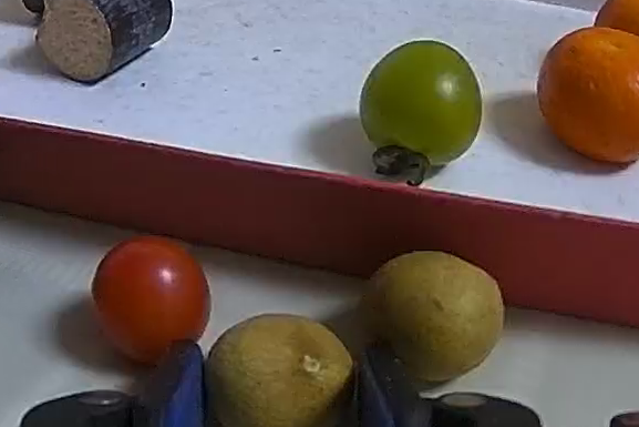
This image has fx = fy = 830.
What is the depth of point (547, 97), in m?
0.238
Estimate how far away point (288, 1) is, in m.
0.322
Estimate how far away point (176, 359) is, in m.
0.129
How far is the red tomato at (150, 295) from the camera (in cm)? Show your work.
Actual span ≈ 2.4 cm
Opposite edges: (99, 323), (201, 269)
Span in pixels = √((201 − 99)² + (323 − 269)²) = 115 px
Depth = focal length × actual span ÷ span in pixels = 830 × 2.4 ÷ 115 = 17.3 cm
